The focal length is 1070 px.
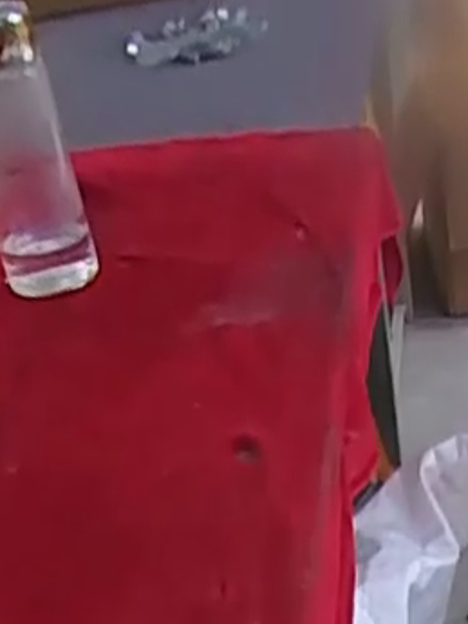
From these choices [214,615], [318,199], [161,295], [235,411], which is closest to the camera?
[214,615]

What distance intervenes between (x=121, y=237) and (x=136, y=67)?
733 millimetres

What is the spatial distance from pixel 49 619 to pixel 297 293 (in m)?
0.340

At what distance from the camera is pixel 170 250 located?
844mm

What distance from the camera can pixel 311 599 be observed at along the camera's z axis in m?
0.490

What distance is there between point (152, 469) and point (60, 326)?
0.210 meters

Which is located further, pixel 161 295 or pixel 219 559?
pixel 161 295

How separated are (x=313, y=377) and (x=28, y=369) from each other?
0.188m

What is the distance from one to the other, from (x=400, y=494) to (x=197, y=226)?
10.73 inches

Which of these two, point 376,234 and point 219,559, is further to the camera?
point 376,234

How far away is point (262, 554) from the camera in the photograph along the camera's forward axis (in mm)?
505

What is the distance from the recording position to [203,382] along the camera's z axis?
26.13 inches

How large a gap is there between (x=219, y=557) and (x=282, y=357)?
209 mm

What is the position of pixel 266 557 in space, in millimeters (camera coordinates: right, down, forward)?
(15, 117, 502)

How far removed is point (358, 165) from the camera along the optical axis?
1.063 metres

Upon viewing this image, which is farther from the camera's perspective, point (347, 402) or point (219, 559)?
point (347, 402)

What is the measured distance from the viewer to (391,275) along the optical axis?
117.8 centimetres

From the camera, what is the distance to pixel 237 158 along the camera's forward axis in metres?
1.044

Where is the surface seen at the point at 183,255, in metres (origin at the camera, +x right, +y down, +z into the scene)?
(-0.037, -0.041, 0.822)

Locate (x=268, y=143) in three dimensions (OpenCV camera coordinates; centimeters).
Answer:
(3.4, -15.8, 105.0)

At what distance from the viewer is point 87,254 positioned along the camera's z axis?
0.843 m

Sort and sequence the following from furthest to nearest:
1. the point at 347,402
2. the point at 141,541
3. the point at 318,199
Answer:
1. the point at 318,199
2. the point at 347,402
3. the point at 141,541

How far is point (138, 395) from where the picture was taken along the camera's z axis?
2.156 ft
